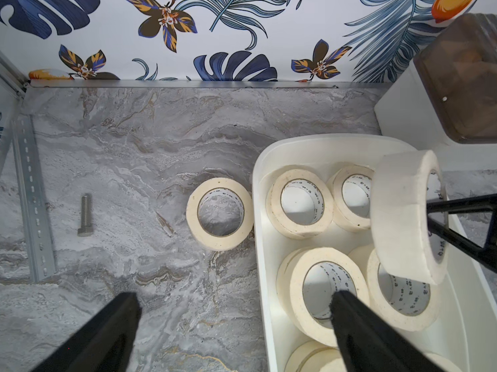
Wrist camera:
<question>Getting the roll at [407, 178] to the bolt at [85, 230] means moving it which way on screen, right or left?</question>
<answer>Left</answer>
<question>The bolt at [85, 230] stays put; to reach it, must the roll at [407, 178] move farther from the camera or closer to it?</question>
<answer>Farther</answer>
